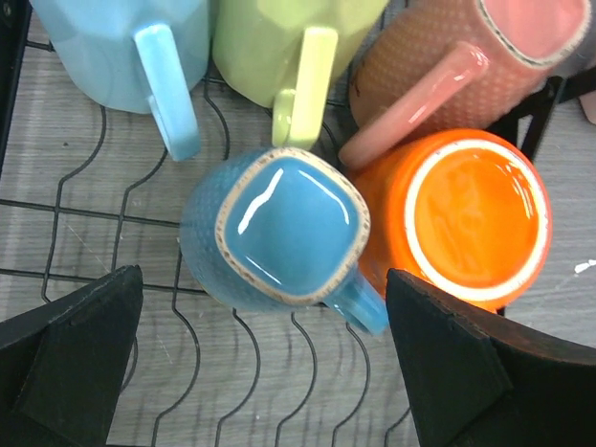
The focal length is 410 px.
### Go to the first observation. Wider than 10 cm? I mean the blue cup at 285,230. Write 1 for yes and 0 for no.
0

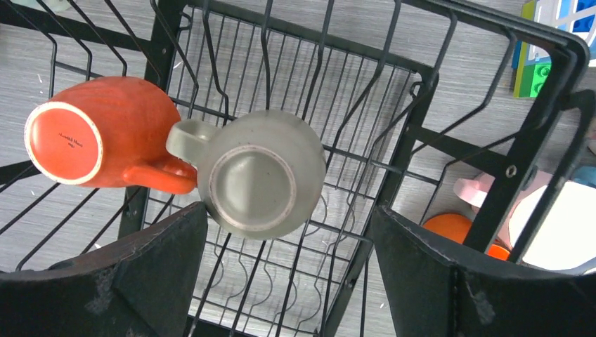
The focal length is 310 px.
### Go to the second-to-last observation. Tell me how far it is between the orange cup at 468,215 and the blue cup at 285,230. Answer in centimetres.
Best guess: 9.0 cm.

